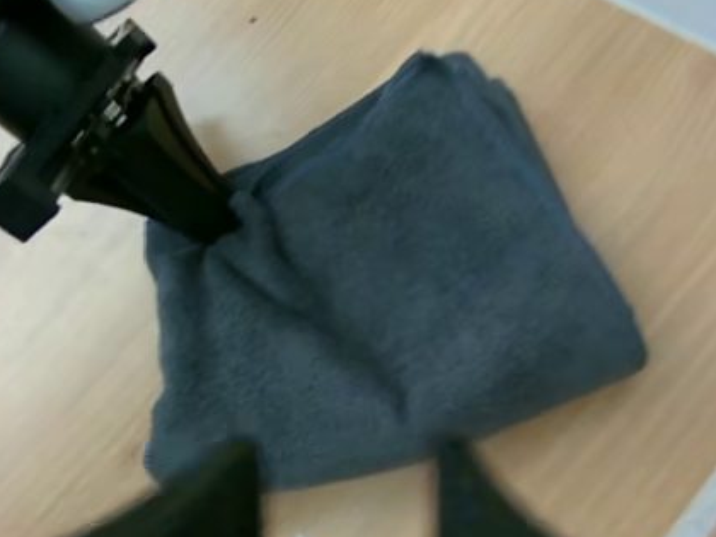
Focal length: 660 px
Point column 384, row 350 and point column 246, row 128 differ in depth, and the closer of them is point column 384, row 350.
The picture puts point column 137, row 375 at a depth of 334 millimetres.
Between point column 137, row 375 and point column 384, row 350, the distance is 129 millimetres.
The 3D distance between point column 568, row 503 and point column 246, row 128 comes to 251 millimetres.
The estimated distance from point column 212, row 34 to point column 476, row 297 is 237 millimetres.
